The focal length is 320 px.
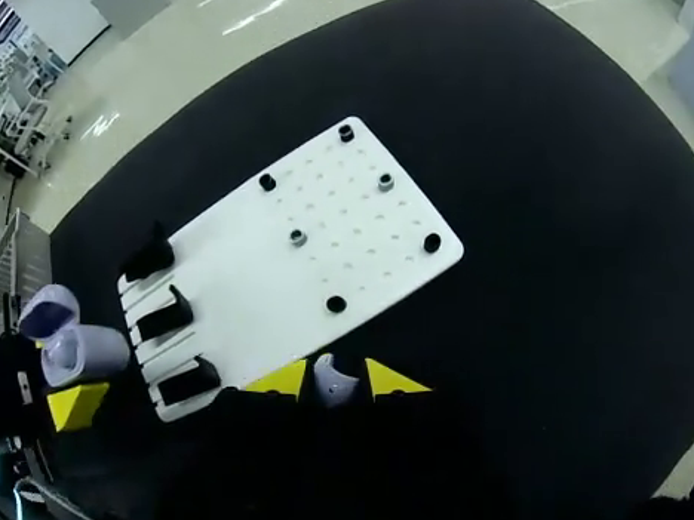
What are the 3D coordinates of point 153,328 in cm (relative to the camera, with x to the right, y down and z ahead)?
(-16.1, 5.8, 22.2)

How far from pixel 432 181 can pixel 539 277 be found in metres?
0.114

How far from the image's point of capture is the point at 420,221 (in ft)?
0.749

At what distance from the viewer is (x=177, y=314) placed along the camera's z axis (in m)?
0.224

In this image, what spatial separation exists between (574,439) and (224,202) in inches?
14.13

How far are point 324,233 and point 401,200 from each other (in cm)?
6.4

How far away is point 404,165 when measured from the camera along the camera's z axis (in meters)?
0.249

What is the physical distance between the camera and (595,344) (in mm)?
181

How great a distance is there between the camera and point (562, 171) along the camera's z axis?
222 millimetres

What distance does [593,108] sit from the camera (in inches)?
9.09

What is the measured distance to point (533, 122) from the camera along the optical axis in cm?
23.9

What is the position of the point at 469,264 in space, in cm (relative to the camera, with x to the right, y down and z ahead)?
(8.9, 0.4, 21.8)

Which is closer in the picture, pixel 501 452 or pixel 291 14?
pixel 501 452

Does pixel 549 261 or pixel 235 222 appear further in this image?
pixel 235 222

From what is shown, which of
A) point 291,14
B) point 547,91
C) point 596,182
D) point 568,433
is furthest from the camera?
point 291,14

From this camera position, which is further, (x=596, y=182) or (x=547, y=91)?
(x=547, y=91)

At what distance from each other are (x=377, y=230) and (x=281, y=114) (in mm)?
165

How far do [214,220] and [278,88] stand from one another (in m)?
0.165

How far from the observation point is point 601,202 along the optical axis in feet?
0.681

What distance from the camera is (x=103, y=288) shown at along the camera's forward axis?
279 millimetres

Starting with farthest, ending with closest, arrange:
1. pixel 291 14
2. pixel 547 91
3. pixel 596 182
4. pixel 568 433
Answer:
pixel 291 14 > pixel 547 91 > pixel 596 182 > pixel 568 433

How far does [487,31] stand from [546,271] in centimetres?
30.1

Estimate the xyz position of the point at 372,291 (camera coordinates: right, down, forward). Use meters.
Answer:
(0.018, 0.022, 0.221)
